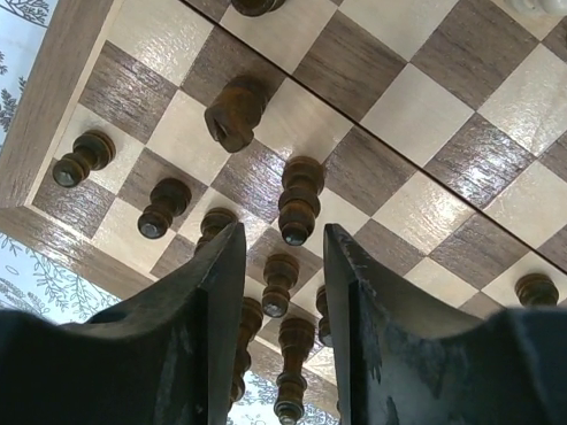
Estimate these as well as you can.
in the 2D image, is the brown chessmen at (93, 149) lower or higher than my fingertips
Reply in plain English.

The brown chessmen at (93, 149) is higher in the 2D image.

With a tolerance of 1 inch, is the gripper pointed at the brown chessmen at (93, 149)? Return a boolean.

False

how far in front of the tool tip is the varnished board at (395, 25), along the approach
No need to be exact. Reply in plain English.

Roughly 2 inches ahead of the tips.

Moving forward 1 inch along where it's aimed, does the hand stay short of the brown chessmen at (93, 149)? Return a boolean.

True

